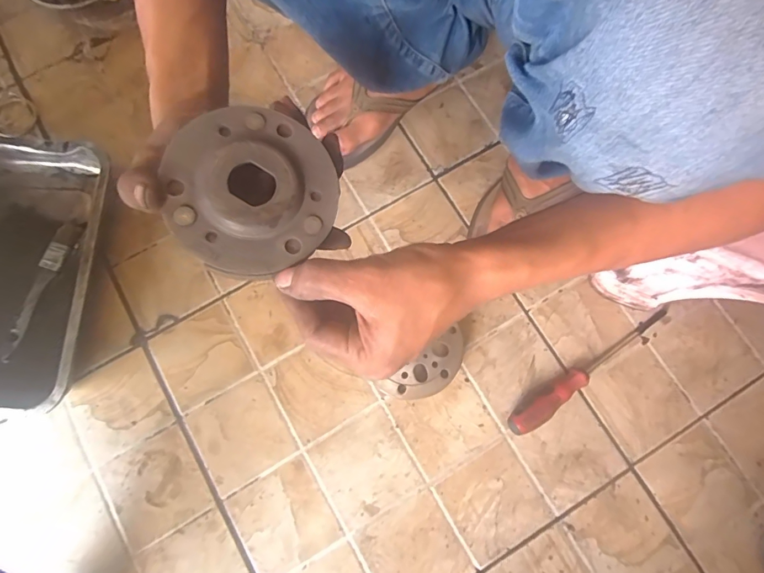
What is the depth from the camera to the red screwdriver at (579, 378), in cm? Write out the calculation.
Edge pixels: (509, 429), (666, 305)
True size across the view ≈ 22.2 cm
Apparent size = √((666 - 509)² + (429 - 305)²) = 200 px
Focal length ≈ 430 px
Depth = focal length × true size / apparent size = 430 × 22.2 / 200 = 47.7 cm
